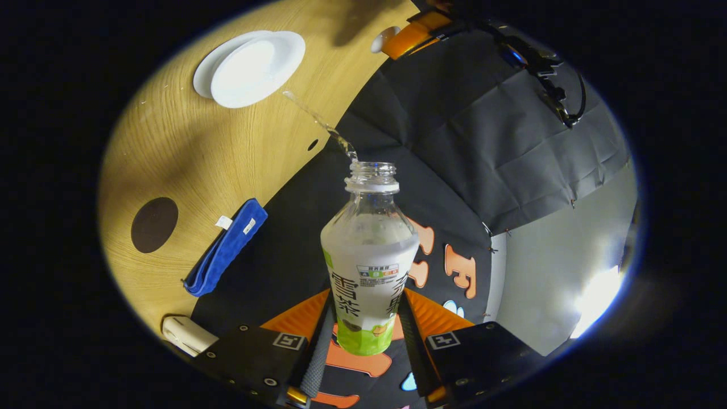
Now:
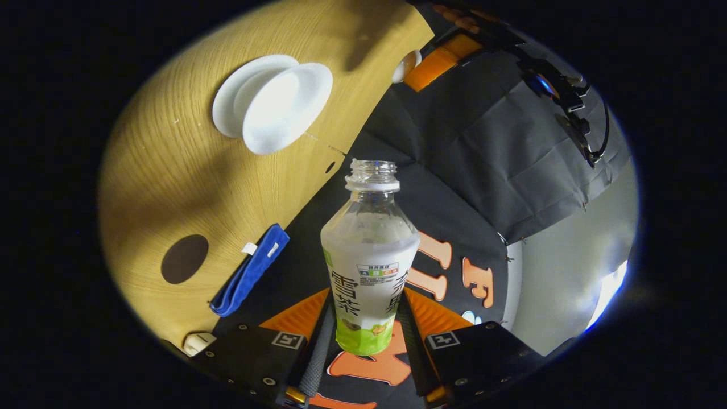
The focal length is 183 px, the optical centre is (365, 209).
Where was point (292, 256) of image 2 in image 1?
[270, 233]
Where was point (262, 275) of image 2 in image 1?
[238, 253]
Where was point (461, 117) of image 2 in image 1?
[451, 103]
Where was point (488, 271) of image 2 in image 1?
[472, 260]
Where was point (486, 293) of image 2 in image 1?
[469, 283]
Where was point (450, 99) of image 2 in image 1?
[441, 85]
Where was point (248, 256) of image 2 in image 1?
[223, 231]
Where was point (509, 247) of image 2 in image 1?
[493, 238]
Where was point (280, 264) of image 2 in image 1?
[257, 242]
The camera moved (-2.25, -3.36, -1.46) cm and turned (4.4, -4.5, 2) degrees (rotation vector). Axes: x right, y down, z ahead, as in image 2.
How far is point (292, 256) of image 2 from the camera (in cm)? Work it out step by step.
Same point in image 1: (270, 233)
Lens distortion: too large to triangulate
Depth: about 55.3 cm
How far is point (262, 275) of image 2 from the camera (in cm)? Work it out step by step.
Same point in image 1: (238, 253)
Lens distortion: too large to triangulate
Depth: about 47.7 cm
